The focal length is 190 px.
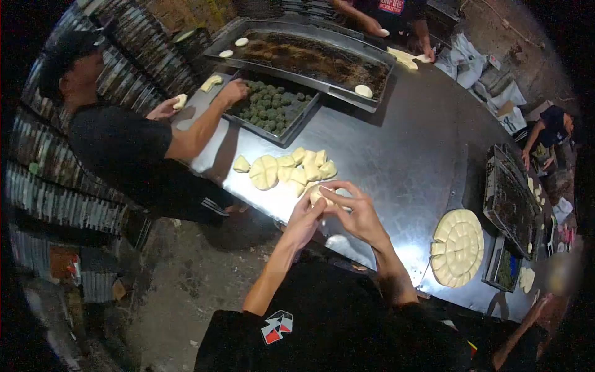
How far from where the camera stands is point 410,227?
0.563m

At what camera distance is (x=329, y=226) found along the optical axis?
590 mm

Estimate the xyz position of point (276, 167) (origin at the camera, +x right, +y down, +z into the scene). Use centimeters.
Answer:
(-7.0, -7.3, 61.0)

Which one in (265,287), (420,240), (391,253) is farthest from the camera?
(420,240)

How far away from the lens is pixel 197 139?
462 millimetres

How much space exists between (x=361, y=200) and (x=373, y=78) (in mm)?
600

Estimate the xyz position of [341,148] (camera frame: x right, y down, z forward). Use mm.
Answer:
(148, -146, 641)

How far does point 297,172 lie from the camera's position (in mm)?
606

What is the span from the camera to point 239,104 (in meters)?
0.672

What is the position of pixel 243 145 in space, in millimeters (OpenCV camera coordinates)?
(-199, -162, 657)

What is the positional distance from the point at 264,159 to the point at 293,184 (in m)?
0.128

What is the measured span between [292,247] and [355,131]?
48.1 centimetres

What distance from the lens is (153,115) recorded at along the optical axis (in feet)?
1.914

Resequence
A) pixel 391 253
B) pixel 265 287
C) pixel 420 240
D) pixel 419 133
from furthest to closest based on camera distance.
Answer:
pixel 419 133
pixel 420 240
pixel 265 287
pixel 391 253

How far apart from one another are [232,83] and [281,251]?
57.8 cm

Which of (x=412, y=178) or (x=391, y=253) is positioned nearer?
(x=391, y=253)

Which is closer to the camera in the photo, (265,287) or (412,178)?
(265,287)

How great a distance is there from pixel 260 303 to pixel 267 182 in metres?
0.363

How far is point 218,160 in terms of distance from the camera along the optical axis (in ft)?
2.139

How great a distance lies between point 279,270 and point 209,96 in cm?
81.3

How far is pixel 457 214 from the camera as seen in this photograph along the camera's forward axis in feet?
1.740

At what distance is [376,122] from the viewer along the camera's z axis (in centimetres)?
65.0
